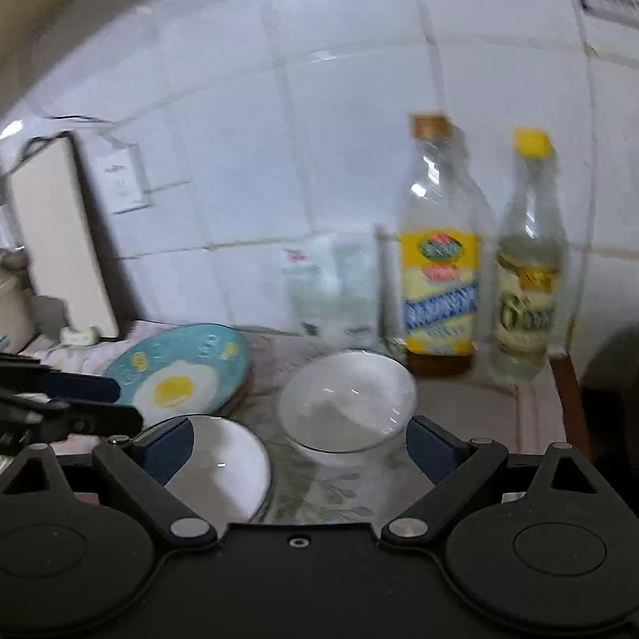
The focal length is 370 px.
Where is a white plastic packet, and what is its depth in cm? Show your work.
Pixel: (333, 279)
Edges: (288, 294), (380, 290)
Apparent size = sqrt((380 - 288)^2 + (294 - 290)^2) = 92 px
Physical size: about 10.1 cm
Distance = focal length * physical size / apparent size = 370 * 10.1 / 92 = 40.6 cm
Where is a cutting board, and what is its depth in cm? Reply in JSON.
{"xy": [46, 196], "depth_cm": 49.8}
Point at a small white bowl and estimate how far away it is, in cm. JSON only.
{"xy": [344, 409], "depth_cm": 35.1}
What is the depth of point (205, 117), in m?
0.361
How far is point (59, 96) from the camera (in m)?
0.395
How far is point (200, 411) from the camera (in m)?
0.372
